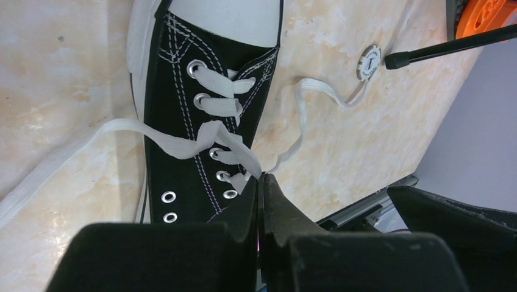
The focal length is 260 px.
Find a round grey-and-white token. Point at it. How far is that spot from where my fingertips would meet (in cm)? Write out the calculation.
Where the fingertips would meet: at (262, 180), depth ≈ 14.9 cm
Round grey-and-white token: at (369, 64), depth ≈ 29.1 cm
Ahead = object depth − fingertip depth = 29.1 − 14.9 = 14.2 cm
Right of the fingertips ≈ 11.8 cm
Down from the fingertips ≈ -11.0 cm
Distance = √(ahead² + right² + down²) = √(14.2² + 11.8² + (-11.0)²) = 21.5 cm
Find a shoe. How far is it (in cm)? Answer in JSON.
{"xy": [203, 45], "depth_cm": 12.2}
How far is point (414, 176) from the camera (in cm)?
71.7
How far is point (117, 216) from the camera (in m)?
0.187
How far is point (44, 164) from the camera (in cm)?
14.1
